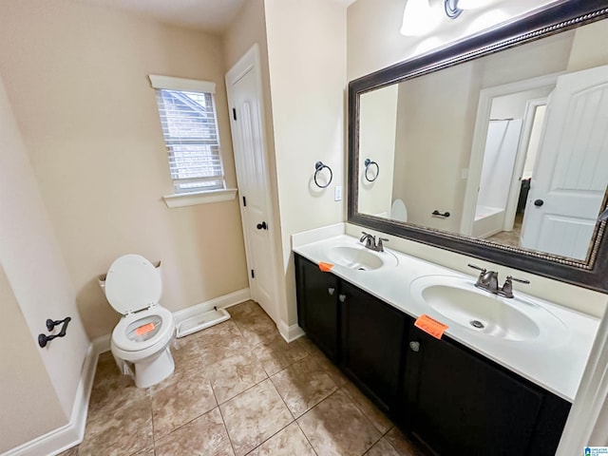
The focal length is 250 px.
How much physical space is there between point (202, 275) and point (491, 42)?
8.25ft

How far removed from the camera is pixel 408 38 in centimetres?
138

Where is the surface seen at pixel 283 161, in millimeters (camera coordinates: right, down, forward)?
(-137, -443, 1653)

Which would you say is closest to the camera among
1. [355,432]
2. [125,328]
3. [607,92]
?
[607,92]

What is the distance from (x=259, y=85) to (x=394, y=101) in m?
0.86

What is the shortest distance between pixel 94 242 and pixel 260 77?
1.68m

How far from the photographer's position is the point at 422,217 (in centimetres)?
152

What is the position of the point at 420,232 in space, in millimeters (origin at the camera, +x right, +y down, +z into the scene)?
(713, 26, 1511)

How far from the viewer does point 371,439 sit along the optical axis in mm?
1292

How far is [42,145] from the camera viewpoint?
1.57 meters

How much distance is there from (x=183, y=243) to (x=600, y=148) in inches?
99.4

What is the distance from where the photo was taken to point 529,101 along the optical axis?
3.43 feet

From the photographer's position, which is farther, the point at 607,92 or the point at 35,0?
the point at 35,0

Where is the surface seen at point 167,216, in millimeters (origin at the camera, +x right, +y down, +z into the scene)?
(-1137, -99, 2057)

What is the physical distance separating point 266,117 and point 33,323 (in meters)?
1.64

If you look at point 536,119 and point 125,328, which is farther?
point 125,328

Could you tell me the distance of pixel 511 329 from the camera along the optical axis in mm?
1067

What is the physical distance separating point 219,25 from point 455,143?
187 centimetres

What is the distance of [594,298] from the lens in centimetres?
94

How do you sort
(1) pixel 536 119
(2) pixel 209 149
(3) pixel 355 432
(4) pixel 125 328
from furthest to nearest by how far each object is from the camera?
1. (2) pixel 209 149
2. (4) pixel 125 328
3. (3) pixel 355 432
4. (1) pixel 536 119

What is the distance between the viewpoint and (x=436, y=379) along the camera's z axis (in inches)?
40.0

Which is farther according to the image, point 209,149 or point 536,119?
point 209,149

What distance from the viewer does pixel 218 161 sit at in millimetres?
2203
